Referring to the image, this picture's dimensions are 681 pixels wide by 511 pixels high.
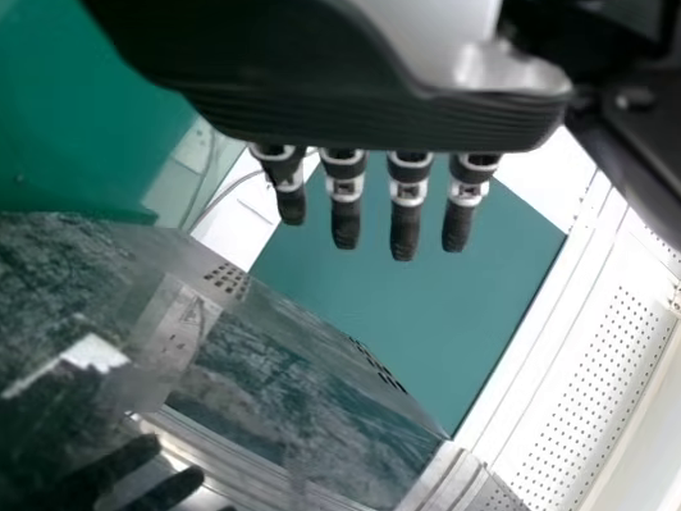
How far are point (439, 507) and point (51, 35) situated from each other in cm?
25.8

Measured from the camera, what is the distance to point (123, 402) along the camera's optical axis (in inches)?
5.32

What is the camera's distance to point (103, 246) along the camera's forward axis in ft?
0.773

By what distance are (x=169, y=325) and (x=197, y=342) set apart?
0.014m

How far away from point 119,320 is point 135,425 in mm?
60

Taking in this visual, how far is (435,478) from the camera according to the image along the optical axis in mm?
214

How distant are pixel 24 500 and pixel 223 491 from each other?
56 millimetres

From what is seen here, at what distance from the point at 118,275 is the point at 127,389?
0.088 metres

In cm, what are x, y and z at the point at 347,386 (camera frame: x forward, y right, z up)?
(26.7, 0.3, -7.1)

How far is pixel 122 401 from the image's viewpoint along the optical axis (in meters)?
0.135

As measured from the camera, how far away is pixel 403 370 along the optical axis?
0.803m

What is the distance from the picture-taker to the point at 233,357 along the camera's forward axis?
0.214 m

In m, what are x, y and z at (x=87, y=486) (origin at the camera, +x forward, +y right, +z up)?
(0.097, -0.057, -0.051)

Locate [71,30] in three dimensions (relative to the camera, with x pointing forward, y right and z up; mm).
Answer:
(198, -125, 103)

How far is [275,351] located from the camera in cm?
25.4

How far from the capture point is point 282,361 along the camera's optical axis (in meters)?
0.246

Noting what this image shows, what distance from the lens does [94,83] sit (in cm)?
24.4

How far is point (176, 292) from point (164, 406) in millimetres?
105
